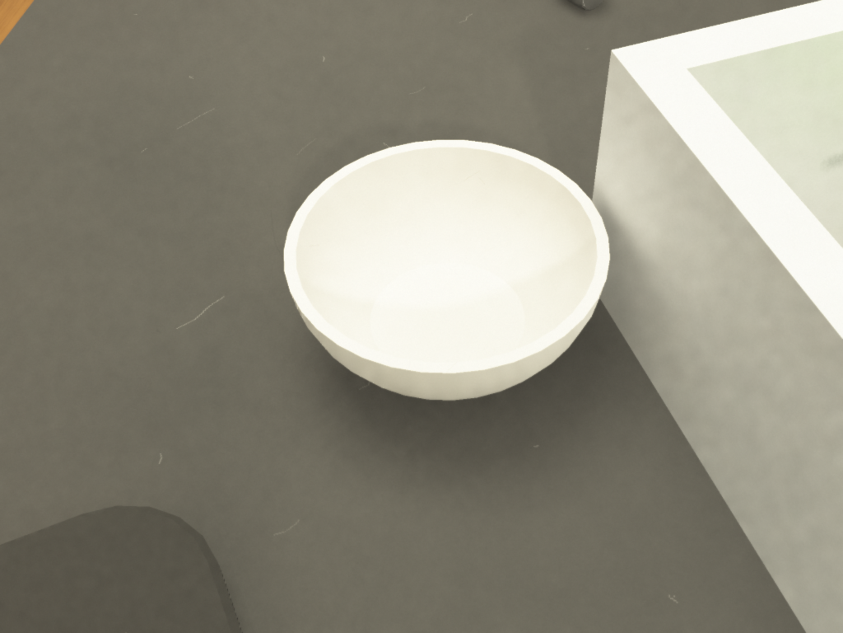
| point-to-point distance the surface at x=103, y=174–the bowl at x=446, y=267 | 121 mm |
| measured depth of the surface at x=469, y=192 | 289 mm |
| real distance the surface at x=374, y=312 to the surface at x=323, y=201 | 34 mm |
